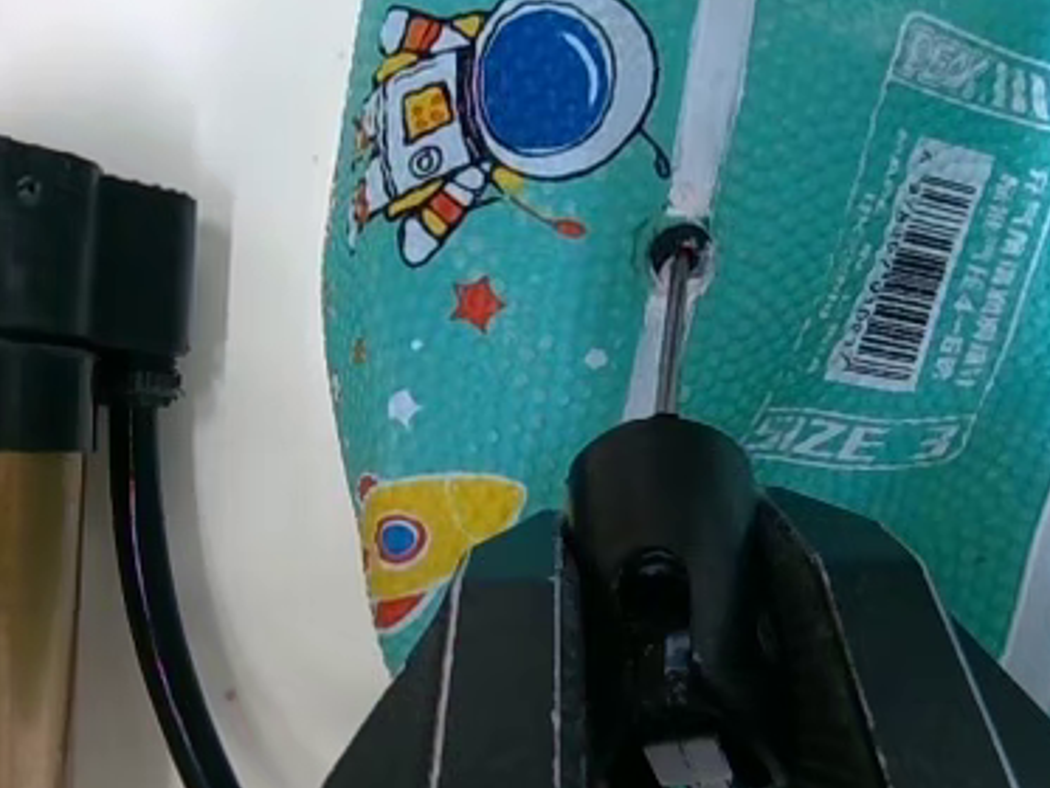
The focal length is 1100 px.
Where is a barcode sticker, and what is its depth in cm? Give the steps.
Position in the image: (879, 356)
Endpoints: (867, 387), (950, 148)
Span in pixels = sqrt((950 - 867)**2 + (387 - 148)**2) = 253 px
Real span ~ 2.8 cm
Depth = focal length * real span / span in pixels = 1100 * 2.8 / 253 = 12.2 cm
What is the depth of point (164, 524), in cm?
15.6
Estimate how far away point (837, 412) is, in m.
0.12
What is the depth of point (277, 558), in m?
0.17
